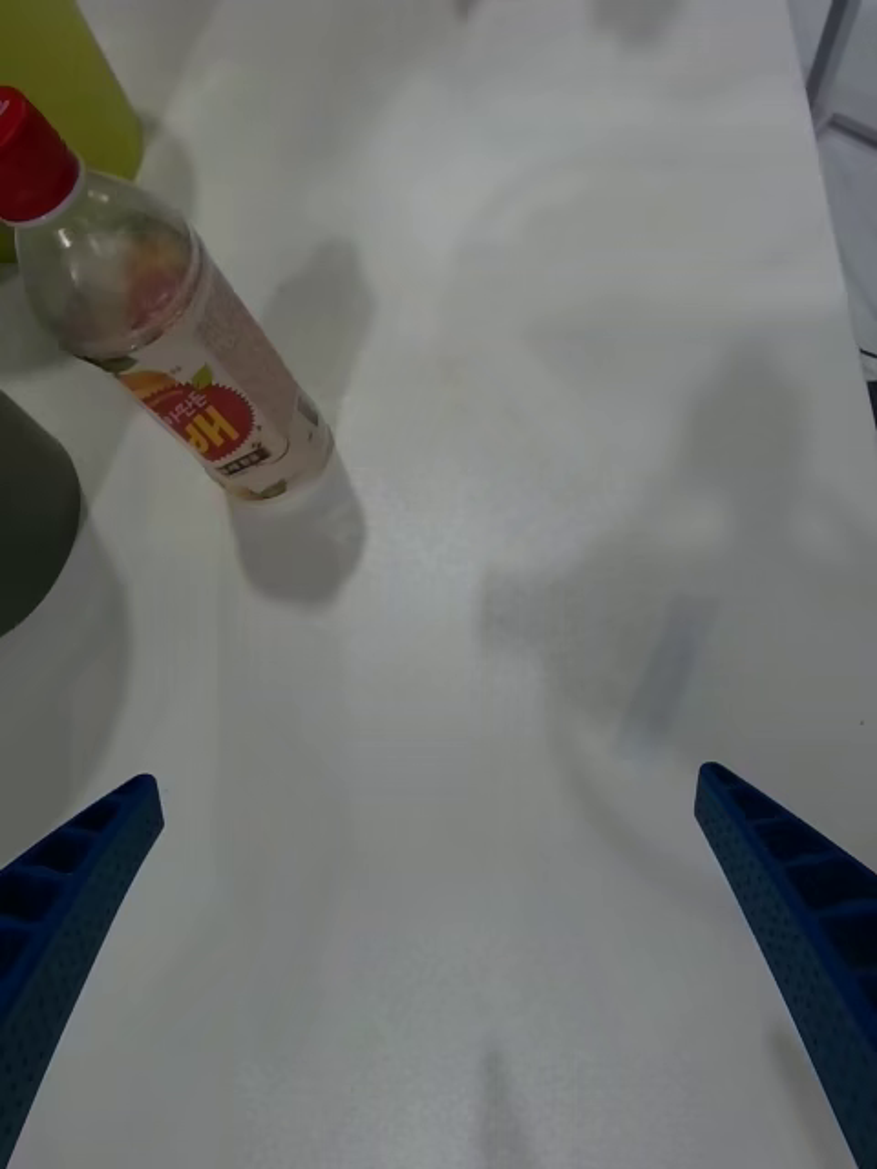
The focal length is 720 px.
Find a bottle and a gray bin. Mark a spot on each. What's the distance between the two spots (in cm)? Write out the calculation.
Bottle: at (169, 326), depth: about 26.2 cm
Gray bin: at (28, 521), depth: about 37.9 cm
Difference in the image plane: about 13.3 cm
Depth difference = 37.9 - 26.2 = 11.7 cm
Total distance = sqrt(difference in the image plane^2 + depth difference^2) = sqrt(13.3^2 + 11.7^2) = 17.7 cm
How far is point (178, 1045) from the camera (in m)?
0.322
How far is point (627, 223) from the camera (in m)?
0.399
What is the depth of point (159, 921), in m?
0.340
